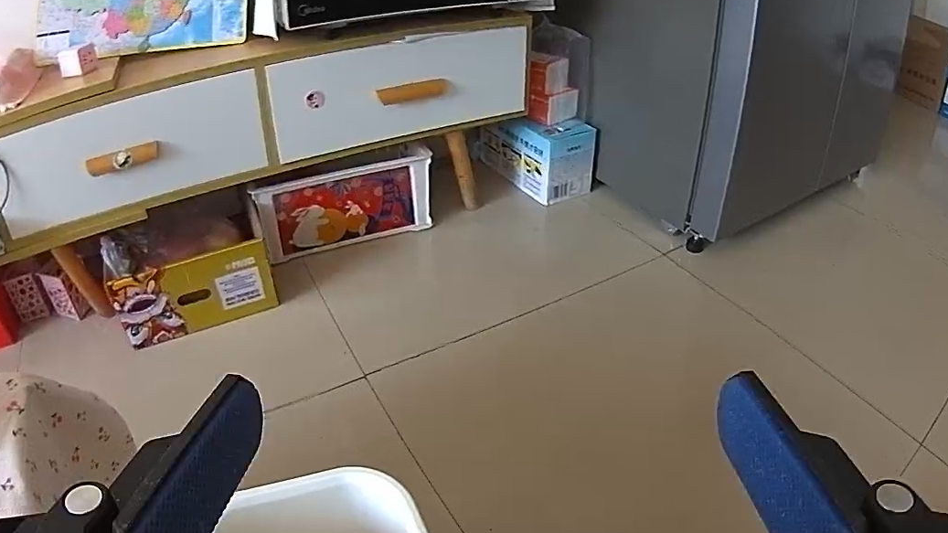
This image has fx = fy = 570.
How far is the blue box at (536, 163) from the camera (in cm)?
120.1
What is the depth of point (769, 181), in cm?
100.1
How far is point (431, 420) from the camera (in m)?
0.703
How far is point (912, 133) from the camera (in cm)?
170.4
